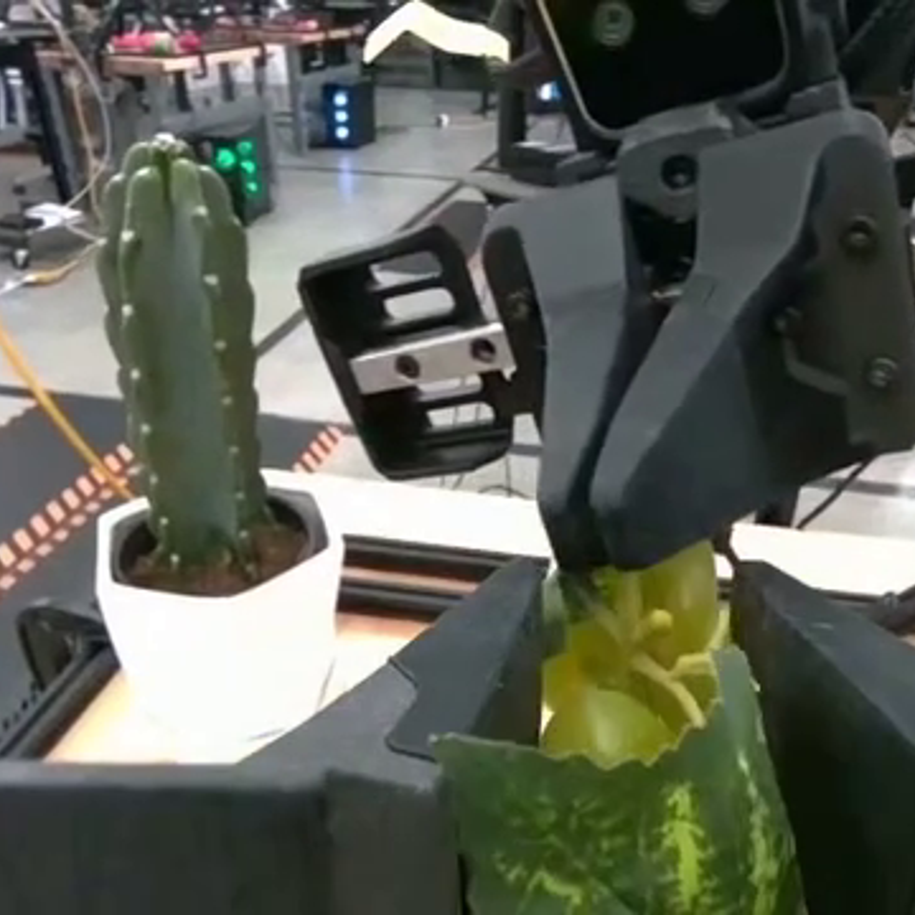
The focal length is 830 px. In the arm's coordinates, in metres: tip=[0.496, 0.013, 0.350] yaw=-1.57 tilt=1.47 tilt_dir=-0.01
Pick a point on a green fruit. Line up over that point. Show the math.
Green fruit: pixel (603, 728)
Going straight down, the gripper lands at: (638, 608)
Gap right in the picture ≈ -0.005 m
Gap up in the picture ≈ -0.013 m
Picture right, in the arm's axes = (cos(yaw), sin(yaw)) = (cos(-1.57), sin(-1.57)) = (0.001, -1.000)
Picture up, in the arm's axes = (-sin(yaw), cos(yaw)) = (1.000, 0.001)
Move = gap right * picture right + gap up * picture up = -0.005 * (0.001, -1.000) + (-0.013) * (1.000, 0.001) = (-0.013, 0.005) m
New position = tip + move = (0.496, 0.013) + (-0.013, 0.005) = (0.483, 0.018) m
Length of the move = sqrt((-0.013)^2 + 0.005^2) = 0.014 m
Already lined up (within 0.02 m)? 0.014 < 0.02, so yes
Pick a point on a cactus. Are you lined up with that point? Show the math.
Cactus: pixel (176, 283)
Going straight down, the gripper lands at: (638, 608)
Gap right in the picture ≈ -0.181 m
Gap up in the picture ≈ 0.271 m
Picture right, in the arm's axes = (cos(yaw), sin(yaw)) = (cos(-1.57), sin(-1.57)) = (0.001, -1.000)
Picture up, in the arm's axes = (-sin(yaw), cos(yaw)) = (1.000, 0.001)
Move = gap right * picture right + gap up * picture up = -0.181 * (0.001, -1.000) + 0.271 * (1.000, 0.001) = (0.271, 0.181) m
New position = tip + move = (0.496, 0.013) + (0.271, 0.181) = (0.767, 0.194) m
Length of the move = sqrt(0.271^2 + 0.181^2) = 0.326 m
Lined up (within 0.02 m)? 0.326 >= 0.02, so no
